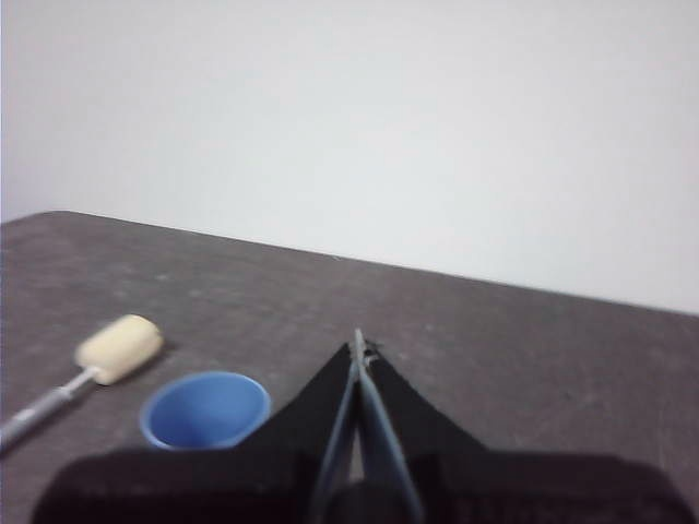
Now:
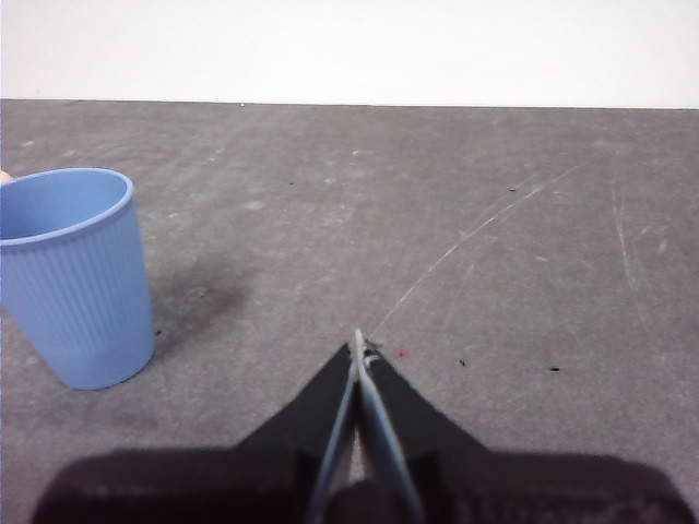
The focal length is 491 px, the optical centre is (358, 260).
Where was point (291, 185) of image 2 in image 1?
hidden
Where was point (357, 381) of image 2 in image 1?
on the gripper
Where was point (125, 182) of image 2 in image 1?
[265, 398]
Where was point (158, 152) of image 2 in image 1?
[265, 303]
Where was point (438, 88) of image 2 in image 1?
[508, 270]
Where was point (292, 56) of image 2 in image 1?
[384, 227]
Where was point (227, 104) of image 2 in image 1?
[323, 255]
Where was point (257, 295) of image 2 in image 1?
hidden
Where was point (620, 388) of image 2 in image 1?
out of view
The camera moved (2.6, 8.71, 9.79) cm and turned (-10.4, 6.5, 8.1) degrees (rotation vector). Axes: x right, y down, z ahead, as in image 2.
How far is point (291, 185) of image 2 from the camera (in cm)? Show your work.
Match in image 1: hidden, so can't triangulate
Estimated depth: about 50.4 cm
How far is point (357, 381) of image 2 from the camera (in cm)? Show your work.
Match in image 1: it moves with the camera, so can't triangulate
Estimated depth: about 11.2 cm
